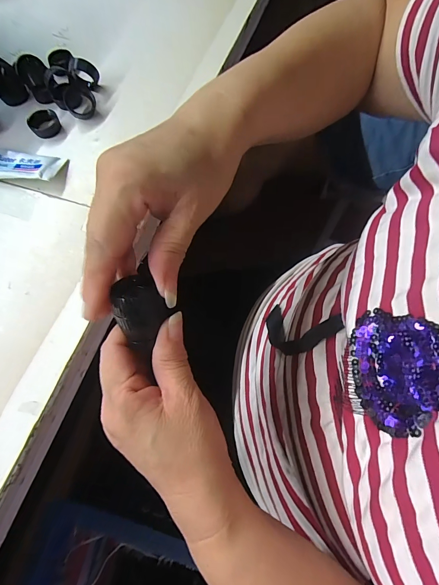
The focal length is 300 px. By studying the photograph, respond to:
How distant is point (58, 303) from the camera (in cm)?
24.0

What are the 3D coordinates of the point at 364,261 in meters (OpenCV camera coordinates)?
(0.107, -0.023, 0.223)

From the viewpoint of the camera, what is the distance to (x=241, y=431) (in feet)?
1.06

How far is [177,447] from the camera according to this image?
16.0 centimetres

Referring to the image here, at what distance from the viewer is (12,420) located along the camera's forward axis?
209 millimetres

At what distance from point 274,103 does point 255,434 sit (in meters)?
0.29

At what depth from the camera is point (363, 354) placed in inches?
7.44

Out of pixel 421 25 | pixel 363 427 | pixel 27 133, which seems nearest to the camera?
pixel 363 427

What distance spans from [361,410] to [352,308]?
0.07 m

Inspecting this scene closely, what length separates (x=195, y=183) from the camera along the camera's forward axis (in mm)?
162

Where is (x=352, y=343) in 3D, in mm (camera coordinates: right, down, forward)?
(86, 33, 196)

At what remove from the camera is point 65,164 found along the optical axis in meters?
0.29

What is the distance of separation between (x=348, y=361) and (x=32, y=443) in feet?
0.72

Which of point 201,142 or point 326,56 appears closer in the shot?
point 201,142

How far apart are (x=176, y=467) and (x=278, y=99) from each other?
232 millimetres

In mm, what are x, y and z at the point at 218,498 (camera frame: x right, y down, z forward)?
(-1, 110, 163)

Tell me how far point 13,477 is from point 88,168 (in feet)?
0.84

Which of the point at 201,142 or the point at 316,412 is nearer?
the point at 201,142

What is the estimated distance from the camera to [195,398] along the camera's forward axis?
0.570ft

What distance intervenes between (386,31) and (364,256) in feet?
0.58

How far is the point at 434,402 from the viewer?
0.16 m

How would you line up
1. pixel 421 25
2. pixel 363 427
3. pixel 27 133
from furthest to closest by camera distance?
pixel 27 133, pixel 421 25, pixel 363 427

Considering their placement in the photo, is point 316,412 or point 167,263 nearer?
point 167,263
